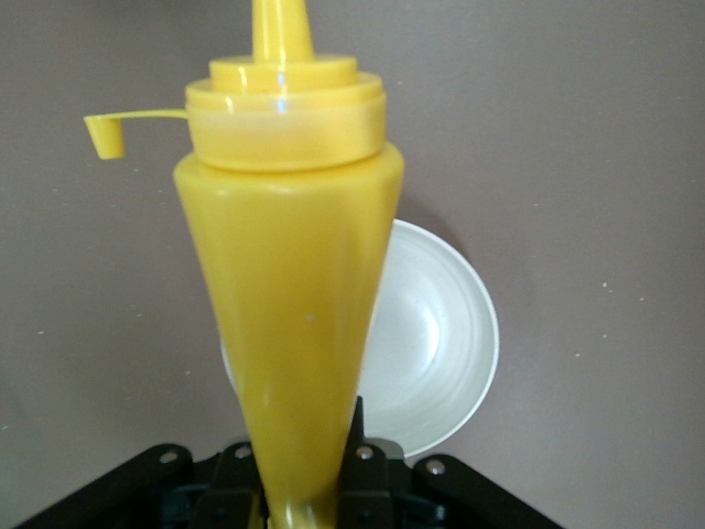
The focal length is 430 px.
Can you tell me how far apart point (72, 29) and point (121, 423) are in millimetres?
305

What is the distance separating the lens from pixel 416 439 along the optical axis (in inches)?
12.76

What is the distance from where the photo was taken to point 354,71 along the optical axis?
18.6 centimetres

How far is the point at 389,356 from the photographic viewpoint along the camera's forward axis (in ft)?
1.050

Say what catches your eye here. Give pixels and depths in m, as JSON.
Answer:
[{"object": "yellow sauce bottle", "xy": [289, 310], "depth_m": 0.082}]

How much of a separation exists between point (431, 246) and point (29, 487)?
1.400 ft

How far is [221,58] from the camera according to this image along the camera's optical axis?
0.277 meters

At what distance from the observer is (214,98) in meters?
0.074

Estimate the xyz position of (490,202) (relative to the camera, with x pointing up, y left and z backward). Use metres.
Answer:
(0.044, -0.093, -0.292)

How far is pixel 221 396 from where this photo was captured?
0.350 m

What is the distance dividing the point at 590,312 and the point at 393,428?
0.171m

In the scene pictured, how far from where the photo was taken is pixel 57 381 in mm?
357

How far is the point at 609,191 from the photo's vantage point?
28.6 centimetres

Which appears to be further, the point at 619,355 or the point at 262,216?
the point at 619,355

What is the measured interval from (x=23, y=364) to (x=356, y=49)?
0.365 meters

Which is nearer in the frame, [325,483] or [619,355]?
[325,483]

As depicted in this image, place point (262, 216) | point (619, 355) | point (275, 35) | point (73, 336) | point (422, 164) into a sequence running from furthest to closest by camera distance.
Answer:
point (73, 336), point (619, 355), point (422, 164), point (275, 35), point (262, 216)

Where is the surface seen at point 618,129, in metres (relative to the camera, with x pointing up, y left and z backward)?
(0.089, -0.171, -0.275)
